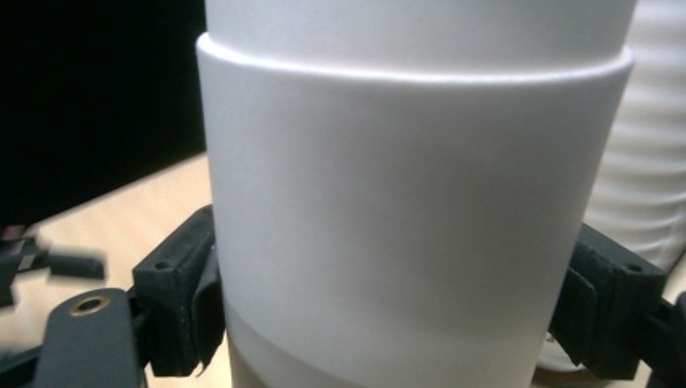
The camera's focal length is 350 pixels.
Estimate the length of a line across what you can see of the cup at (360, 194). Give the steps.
Physical size ≈ 5.9 cm
Edges: (212, 194), (589, 194)
Size in pixels = 589 − 212 = 377 px
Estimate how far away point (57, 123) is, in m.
0.56
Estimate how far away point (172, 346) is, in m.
0.07
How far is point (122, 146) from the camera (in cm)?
64.0
